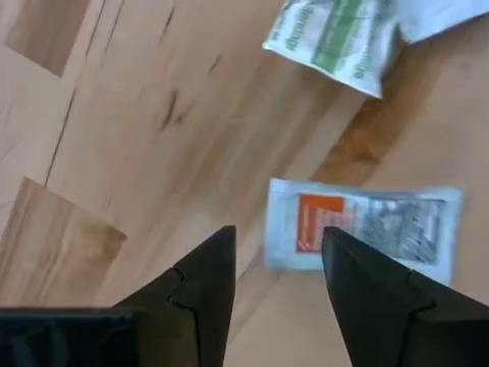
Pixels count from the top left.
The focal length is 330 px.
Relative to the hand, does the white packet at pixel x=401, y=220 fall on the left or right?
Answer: Right
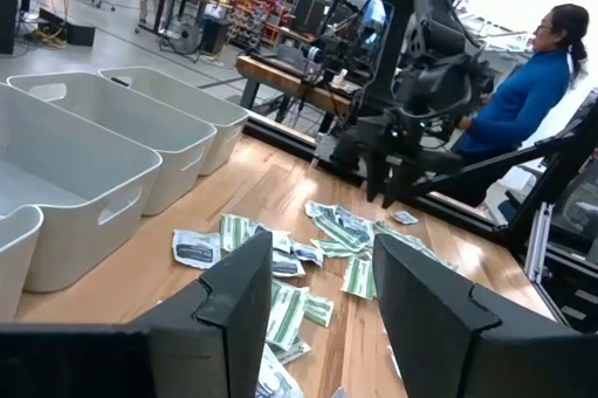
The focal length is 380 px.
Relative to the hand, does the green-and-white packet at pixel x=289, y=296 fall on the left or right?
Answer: Left
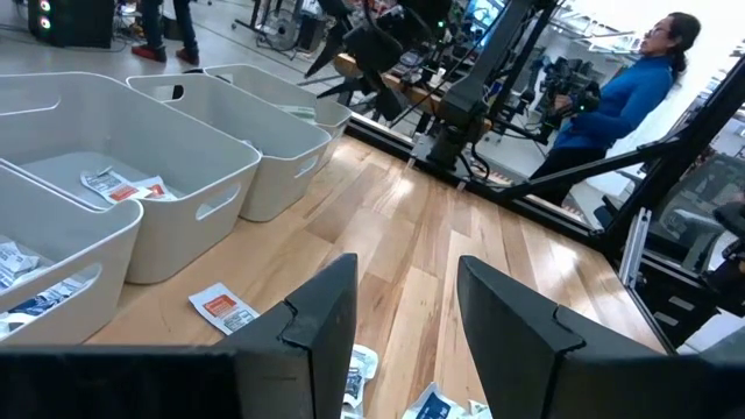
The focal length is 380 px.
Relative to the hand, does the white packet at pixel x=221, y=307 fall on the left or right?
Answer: Left
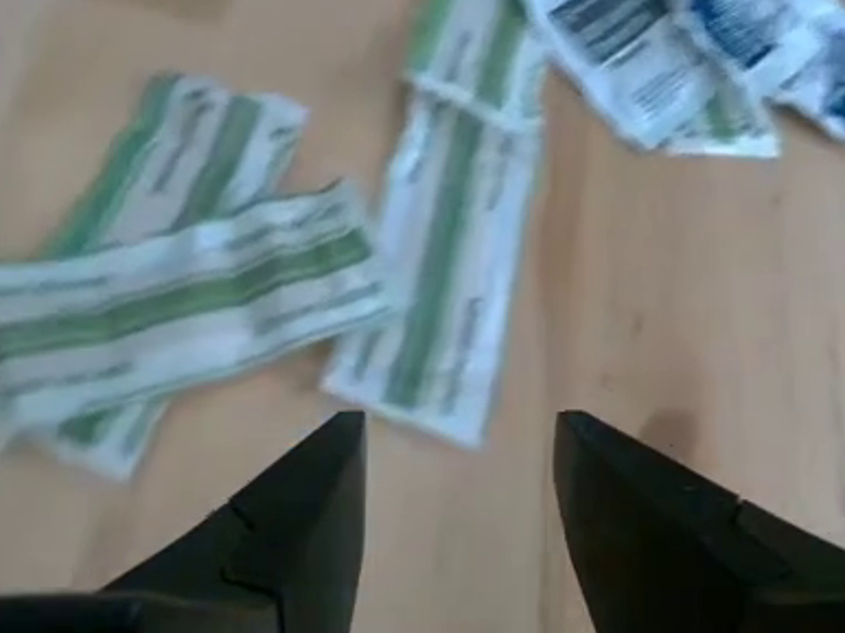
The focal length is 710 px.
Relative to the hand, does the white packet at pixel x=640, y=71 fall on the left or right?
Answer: Right
